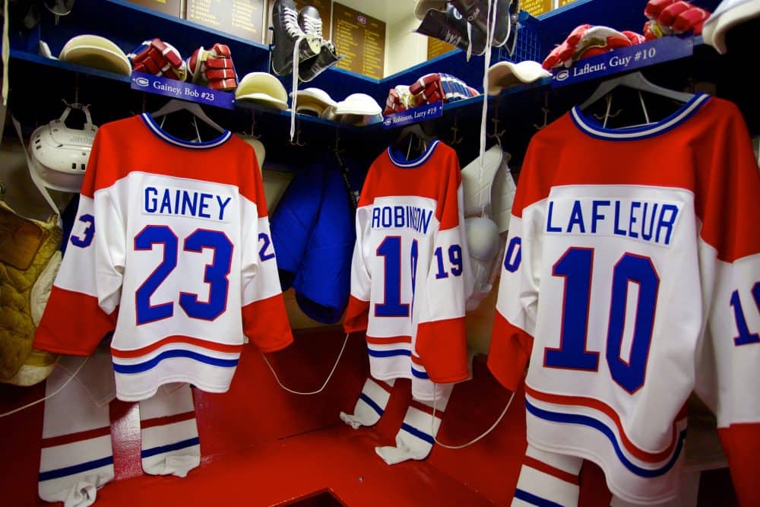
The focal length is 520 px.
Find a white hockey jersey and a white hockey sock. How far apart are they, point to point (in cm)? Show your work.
White hockey jersey: pixel (166, 262), depth ≈ 162.9 cm
White hockey sock: pixel (169, 432), depth ≈ 185.0 cm
Gap across the image ≈ 61.9 cm
Depth gap = 185.0 − 162.9 = 22.1 cm
Distance = √(gap across the image² + depth gap²) = √(61.9² + 22.1²) = 65.7 cm
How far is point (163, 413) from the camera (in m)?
1.848
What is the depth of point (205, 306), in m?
1.682
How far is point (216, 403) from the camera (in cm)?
200.8
